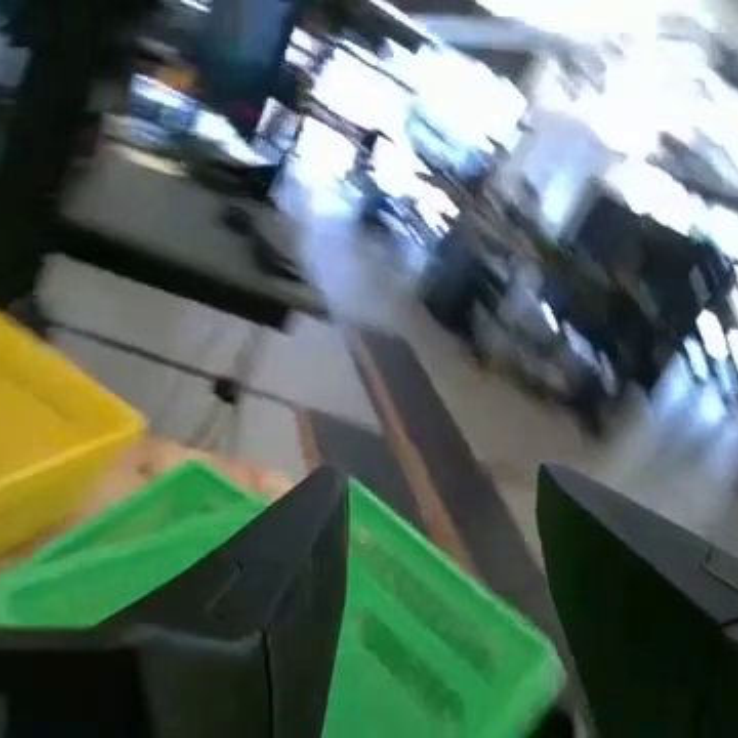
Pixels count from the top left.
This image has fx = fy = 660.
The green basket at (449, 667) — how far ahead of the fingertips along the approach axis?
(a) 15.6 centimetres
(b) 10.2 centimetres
(a) 15.6 centimetres
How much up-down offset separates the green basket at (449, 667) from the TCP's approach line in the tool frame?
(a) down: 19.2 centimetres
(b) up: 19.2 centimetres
(a) down: 19.2 centimetres
